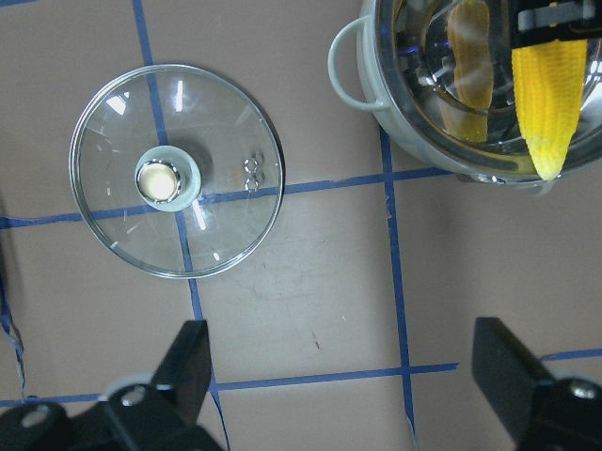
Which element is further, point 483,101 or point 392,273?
point 392,273

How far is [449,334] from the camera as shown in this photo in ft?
1.63

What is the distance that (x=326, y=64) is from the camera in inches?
17.87

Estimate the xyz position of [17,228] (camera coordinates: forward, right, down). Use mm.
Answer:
(498, -327, 2)

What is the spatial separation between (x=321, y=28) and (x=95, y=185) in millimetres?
292

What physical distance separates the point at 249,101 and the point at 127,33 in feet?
0.47

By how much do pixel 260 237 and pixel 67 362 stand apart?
285 mm

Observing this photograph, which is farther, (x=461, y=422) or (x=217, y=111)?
(x=461, y=422)

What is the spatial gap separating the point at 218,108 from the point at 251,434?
1.260ft

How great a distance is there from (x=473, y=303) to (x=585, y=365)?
0.15 meters

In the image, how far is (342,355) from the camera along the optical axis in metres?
0.51

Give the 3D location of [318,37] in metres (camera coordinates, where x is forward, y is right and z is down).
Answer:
(0.448, 0.015, -0.196)

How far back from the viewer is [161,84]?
0.46 meters

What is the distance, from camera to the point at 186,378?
115 millimetres

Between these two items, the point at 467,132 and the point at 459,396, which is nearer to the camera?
the point at 467,132

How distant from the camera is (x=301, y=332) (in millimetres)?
506

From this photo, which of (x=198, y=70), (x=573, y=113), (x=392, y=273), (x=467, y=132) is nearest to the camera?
(x=573, y=113)

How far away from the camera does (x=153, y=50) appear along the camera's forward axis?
1.489ft

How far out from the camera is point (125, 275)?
1.662 ft

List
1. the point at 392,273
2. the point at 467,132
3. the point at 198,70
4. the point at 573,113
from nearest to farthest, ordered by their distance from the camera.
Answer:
1. the point at 573,113
2. the point at 467,132
3. the point at 198,70
4. the point at 392,273

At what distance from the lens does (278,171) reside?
1.546 feet

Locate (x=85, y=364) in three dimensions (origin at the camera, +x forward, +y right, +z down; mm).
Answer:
(524, -263, 165)

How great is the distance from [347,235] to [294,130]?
12.9 cm
